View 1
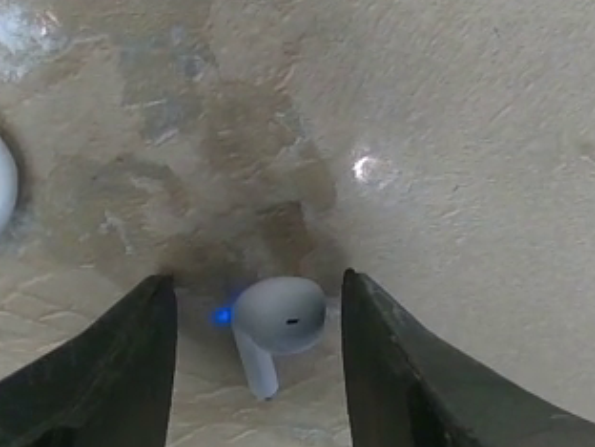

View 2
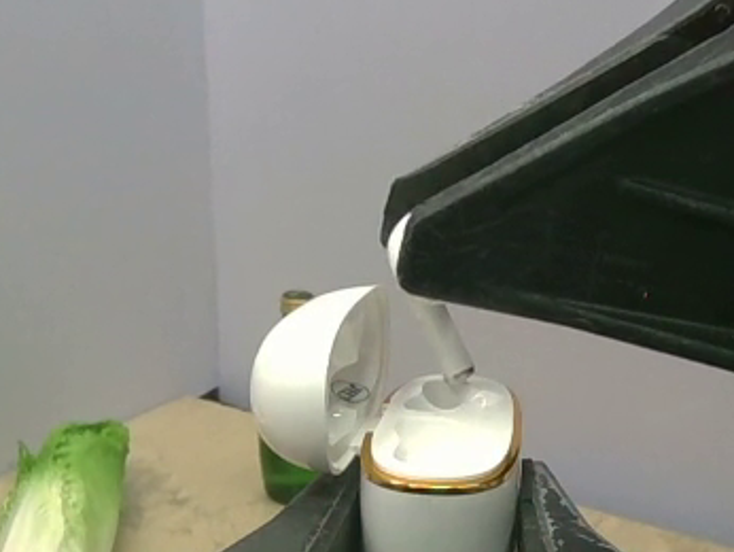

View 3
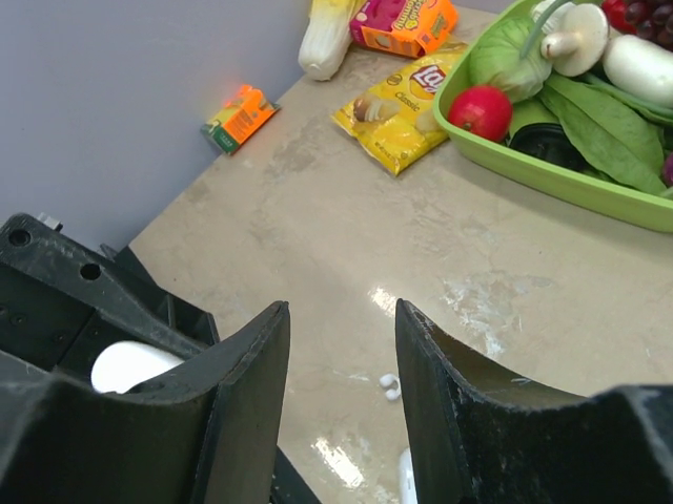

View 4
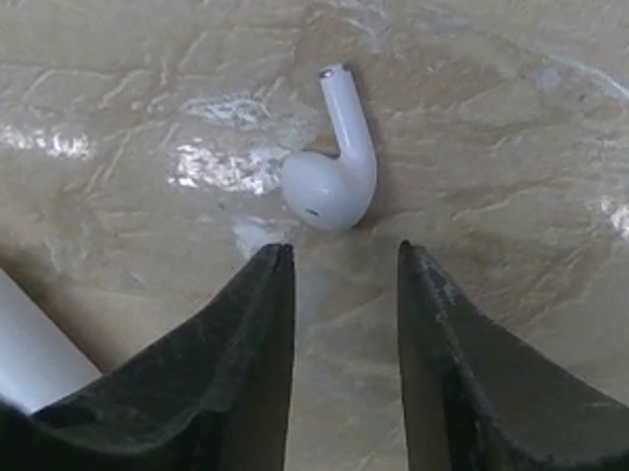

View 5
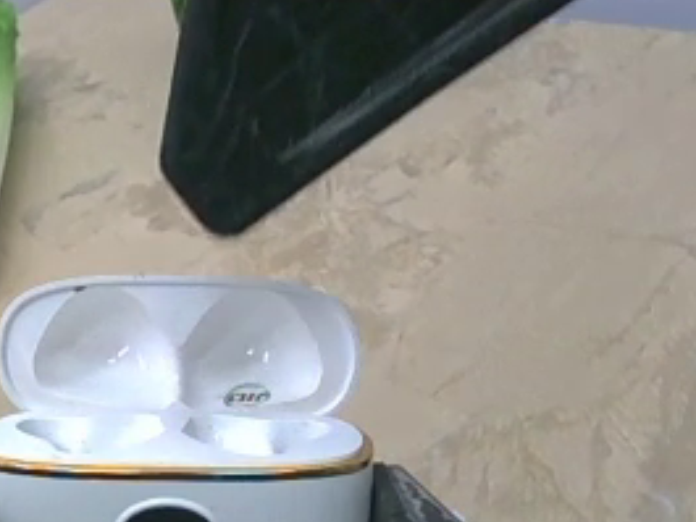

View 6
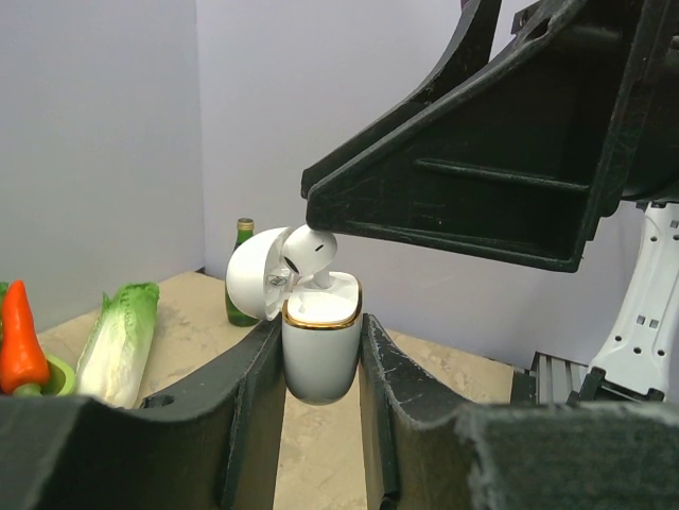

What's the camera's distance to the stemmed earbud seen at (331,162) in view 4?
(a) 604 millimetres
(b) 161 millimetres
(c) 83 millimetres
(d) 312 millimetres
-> b
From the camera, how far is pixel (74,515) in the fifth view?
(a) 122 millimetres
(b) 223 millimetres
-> a
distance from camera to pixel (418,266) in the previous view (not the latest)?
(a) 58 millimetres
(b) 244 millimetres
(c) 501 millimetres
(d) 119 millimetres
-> c
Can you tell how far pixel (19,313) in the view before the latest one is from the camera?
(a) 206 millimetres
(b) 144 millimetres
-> b
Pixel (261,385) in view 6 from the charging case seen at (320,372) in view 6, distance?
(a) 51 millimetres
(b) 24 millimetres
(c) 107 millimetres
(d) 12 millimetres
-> b
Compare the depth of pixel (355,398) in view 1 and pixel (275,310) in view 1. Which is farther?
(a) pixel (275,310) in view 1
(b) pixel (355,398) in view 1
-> a
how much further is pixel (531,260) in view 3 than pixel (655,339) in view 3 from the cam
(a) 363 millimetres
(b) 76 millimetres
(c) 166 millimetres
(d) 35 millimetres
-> b
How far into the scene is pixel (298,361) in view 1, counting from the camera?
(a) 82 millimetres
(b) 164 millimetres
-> b
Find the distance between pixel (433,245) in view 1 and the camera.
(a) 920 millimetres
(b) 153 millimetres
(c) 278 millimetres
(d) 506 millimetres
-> b
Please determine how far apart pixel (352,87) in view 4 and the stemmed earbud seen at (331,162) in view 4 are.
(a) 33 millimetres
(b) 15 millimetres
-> b
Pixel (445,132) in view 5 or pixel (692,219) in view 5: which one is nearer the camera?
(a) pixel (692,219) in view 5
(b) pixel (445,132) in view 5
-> a
